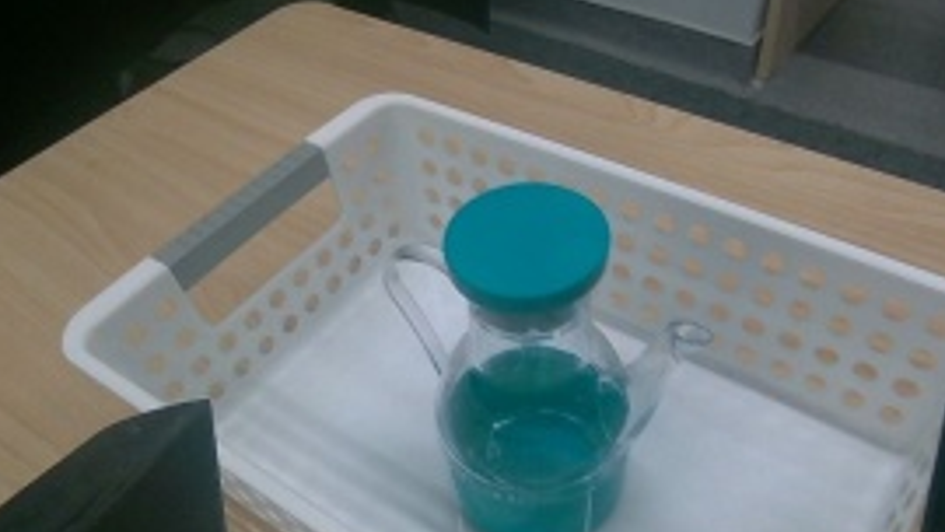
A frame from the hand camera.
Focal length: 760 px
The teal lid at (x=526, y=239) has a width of 0.041 m.
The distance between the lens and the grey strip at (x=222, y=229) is 0.278 m.
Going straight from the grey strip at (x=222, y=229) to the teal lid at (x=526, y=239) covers 0.140 m.
